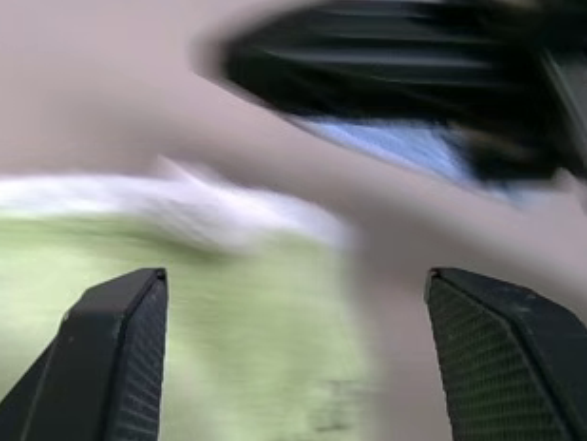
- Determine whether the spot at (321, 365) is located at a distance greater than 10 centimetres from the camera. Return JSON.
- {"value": true}
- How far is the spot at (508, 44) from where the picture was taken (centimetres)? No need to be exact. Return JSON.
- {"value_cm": 18}
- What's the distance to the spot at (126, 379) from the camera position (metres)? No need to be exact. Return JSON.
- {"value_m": 0.07}
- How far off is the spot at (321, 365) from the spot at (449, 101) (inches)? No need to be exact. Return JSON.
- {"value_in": 4}
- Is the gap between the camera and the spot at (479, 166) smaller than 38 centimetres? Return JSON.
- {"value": true}
